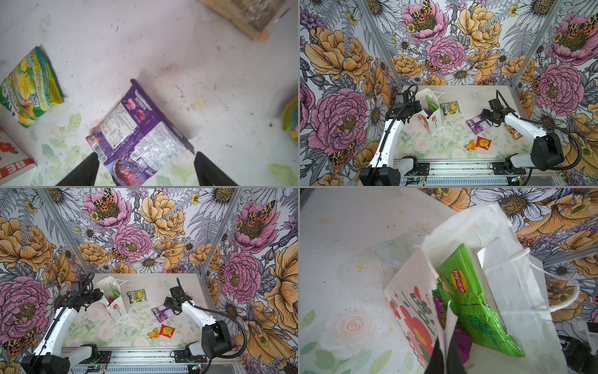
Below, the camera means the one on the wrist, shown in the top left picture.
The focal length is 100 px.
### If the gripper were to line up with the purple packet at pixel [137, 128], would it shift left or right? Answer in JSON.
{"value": "left"}

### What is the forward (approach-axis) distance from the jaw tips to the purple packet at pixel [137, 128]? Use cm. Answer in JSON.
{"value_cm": 7.0}

